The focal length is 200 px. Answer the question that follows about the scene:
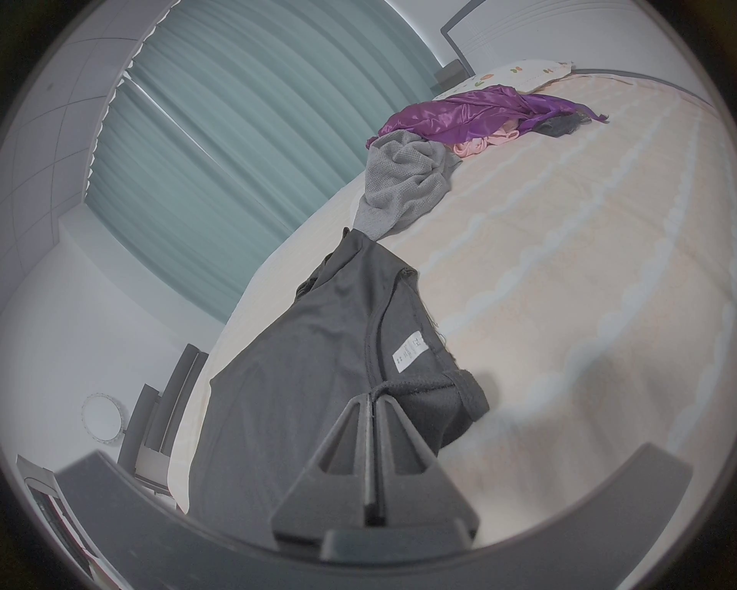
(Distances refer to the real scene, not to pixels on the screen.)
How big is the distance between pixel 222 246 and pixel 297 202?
2.961 feet

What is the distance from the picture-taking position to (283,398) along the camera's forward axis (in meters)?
0.226

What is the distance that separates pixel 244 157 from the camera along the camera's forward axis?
3.775 ft

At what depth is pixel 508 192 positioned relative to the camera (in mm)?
186

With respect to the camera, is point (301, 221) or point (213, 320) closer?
point (301, 221)

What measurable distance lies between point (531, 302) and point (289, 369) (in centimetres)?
28.2

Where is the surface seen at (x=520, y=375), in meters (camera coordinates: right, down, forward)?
(0.092, 0.048, 0.096)

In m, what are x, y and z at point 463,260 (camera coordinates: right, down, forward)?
(0.092, -0.033, 0.177)

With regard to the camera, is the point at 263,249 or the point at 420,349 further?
the point at 263,249

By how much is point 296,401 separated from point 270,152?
162.9 cm

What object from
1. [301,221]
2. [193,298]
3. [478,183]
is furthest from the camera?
[193,298]

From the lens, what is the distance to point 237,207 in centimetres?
141.0

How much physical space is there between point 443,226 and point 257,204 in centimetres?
169.2

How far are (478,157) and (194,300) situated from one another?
291.6cm

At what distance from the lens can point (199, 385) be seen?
25.22 inches

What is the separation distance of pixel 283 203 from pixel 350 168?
0.604 m

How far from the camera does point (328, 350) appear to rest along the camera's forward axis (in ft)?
0.735

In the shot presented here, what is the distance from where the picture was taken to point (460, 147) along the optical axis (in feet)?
1.010

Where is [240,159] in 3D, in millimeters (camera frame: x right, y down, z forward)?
(-957, -1020, 1154)

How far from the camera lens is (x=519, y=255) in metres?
0.139

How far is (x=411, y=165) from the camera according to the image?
0.857 ft

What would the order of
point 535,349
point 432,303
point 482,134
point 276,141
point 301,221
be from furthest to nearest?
point 301,221, point 276,141, point 482,134, point 432,303, point 535,349

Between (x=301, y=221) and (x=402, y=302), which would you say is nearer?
(x=402, y=302)
